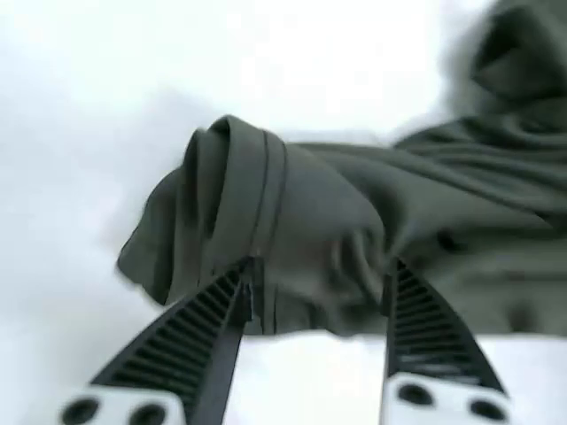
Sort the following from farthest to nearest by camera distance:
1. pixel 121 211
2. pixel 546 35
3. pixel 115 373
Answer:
pixel 121 211 → pixel 546 35 → pixel 115 373

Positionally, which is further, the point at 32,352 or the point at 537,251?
the point at 32,352

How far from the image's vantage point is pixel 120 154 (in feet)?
0.55

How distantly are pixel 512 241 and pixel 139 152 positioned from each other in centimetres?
16.0

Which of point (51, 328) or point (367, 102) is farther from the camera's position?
point (51, 328)

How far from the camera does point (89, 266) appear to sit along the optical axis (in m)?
0.19

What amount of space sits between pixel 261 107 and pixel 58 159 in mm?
90

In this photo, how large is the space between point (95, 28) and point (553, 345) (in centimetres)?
25.4

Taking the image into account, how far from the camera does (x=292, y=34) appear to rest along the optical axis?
0.483ft

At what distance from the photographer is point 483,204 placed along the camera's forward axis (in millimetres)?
160

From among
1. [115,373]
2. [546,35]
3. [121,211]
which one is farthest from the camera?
[121,211]

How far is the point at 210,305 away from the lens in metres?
0.11

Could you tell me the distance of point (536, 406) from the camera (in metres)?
0.22

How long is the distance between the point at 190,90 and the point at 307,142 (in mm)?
51

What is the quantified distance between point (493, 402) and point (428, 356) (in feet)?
0.05

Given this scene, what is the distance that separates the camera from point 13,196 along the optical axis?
0.18m

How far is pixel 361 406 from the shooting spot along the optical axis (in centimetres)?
22.2

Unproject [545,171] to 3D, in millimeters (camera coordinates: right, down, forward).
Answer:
(101, -16, 154)

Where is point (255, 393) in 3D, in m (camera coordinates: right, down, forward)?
(-0.015, 0.100, 0.221)

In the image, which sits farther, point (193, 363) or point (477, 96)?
point (477, 96)

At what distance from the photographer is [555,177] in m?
0.15

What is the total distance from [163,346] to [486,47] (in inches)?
5.84

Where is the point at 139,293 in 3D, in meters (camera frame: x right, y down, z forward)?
(-0.071, 0.040, 0.198)
